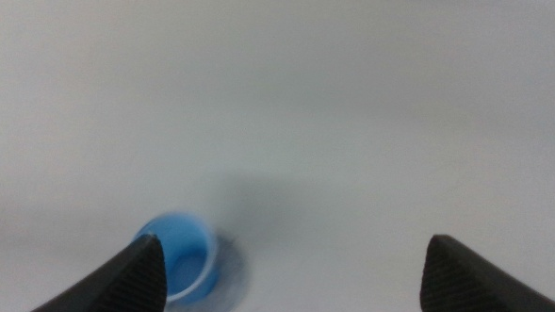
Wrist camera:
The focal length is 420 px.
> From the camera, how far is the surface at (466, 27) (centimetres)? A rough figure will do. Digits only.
54
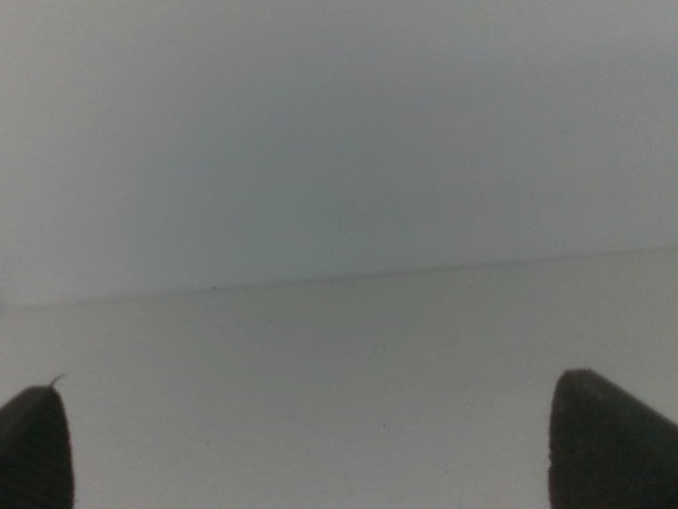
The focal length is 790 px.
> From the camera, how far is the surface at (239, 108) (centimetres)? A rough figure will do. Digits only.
60
